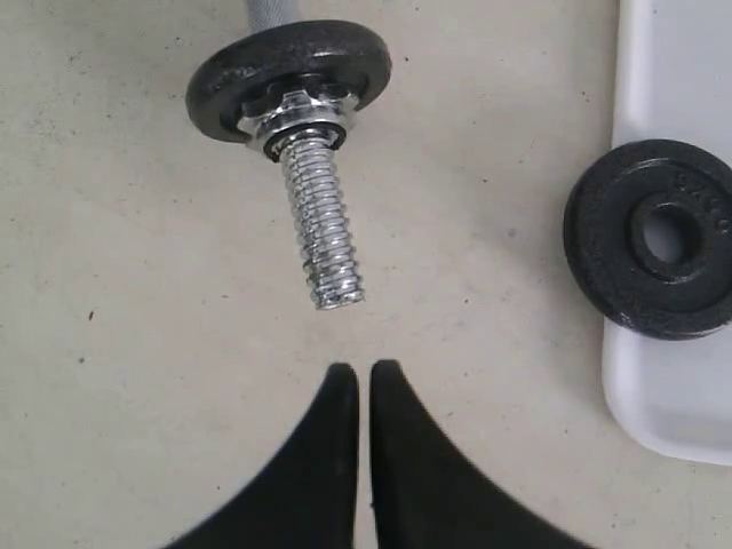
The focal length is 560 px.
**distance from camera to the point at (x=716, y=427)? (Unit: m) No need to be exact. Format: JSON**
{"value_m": 0.26}

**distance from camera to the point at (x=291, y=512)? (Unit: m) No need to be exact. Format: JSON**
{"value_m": 0.07}

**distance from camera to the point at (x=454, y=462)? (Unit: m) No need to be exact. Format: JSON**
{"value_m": 0.08}

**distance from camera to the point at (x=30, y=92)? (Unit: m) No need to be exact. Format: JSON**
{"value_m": 0.32}

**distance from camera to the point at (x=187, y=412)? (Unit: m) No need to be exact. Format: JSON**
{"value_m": 0.28}

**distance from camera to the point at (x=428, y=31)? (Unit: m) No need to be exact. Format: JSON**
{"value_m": 0.31}

